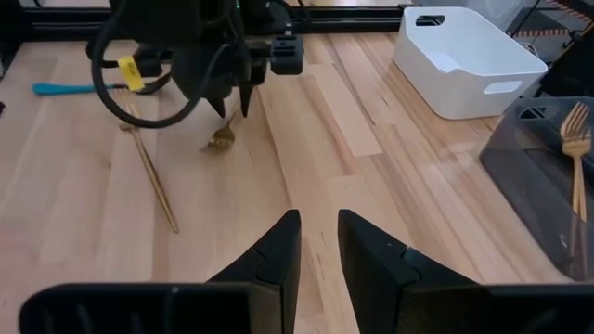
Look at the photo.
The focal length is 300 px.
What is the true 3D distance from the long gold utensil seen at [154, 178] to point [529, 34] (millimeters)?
3412 millimetres
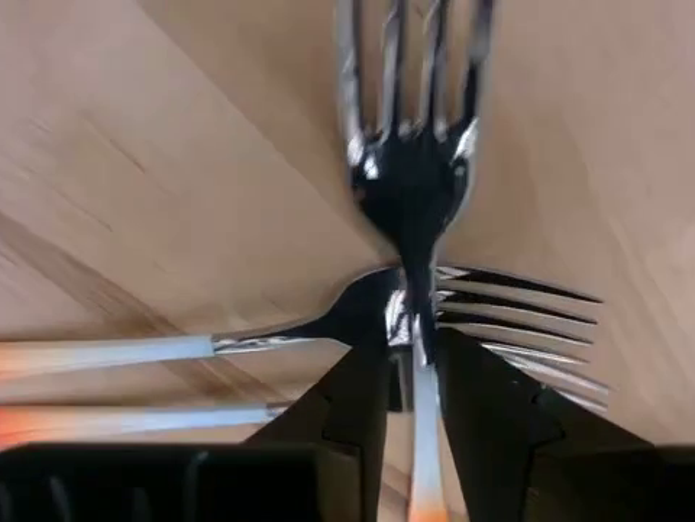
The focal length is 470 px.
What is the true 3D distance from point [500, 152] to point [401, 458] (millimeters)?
82 millimetres
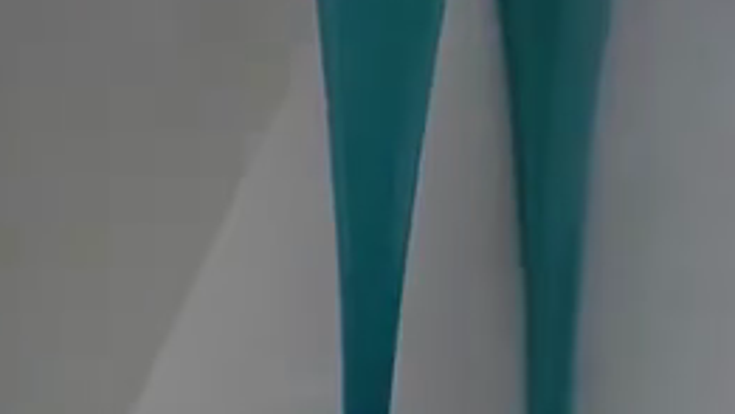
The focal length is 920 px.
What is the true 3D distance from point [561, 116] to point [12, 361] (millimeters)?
84 millimetres
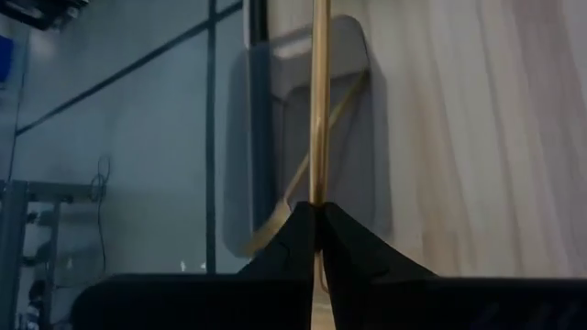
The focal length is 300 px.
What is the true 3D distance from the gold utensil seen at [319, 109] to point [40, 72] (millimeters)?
4638 millimetres
